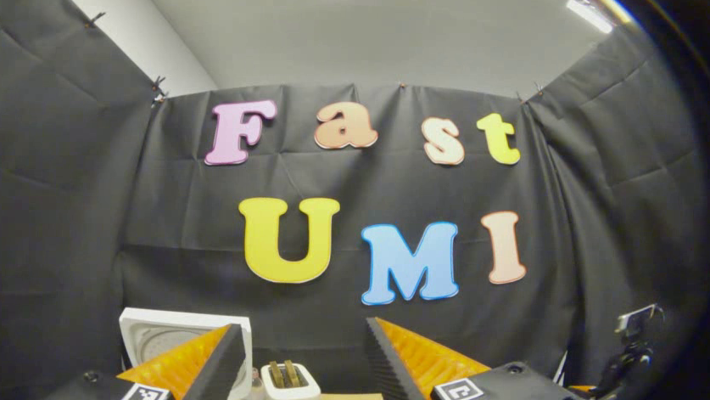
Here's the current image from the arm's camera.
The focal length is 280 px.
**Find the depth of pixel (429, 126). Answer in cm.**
112.6cm

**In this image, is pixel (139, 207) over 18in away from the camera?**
yep

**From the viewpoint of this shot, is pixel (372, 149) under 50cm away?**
nope

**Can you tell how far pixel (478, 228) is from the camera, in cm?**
98.0cm

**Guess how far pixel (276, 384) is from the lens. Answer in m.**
0.523m

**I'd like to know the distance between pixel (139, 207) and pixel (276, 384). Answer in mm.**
953mm

